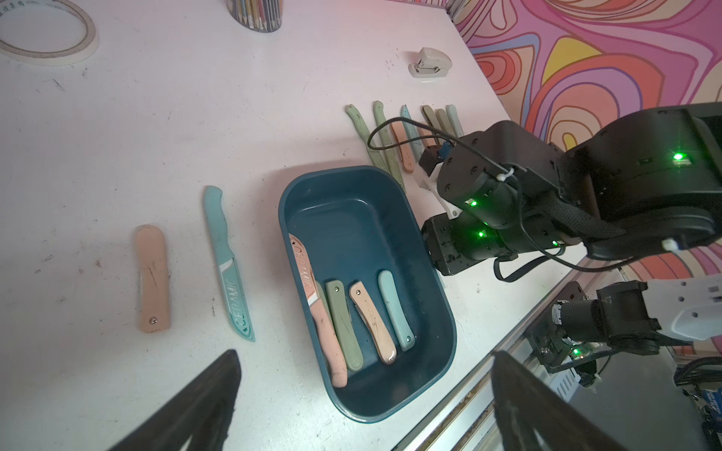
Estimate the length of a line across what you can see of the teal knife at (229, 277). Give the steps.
Real span ≈ 16.4 cm
Endpoints: (209, 185), (243, 337)
Span in pixels = √((243 - 209)² + (337 - 185)²) = 156 px
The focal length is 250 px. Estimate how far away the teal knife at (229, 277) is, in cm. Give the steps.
Depth = focal length × real span / span in pixels = 250 × 16.4 / 156 = 26.3 cm
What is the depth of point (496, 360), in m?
0.089
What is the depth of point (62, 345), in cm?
21.0
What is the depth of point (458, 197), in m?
0.201
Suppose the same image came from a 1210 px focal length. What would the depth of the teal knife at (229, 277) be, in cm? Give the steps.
Depth = focal length × real span / span in pixels = 1210 × 16.4 / 156 = 127.2 cm
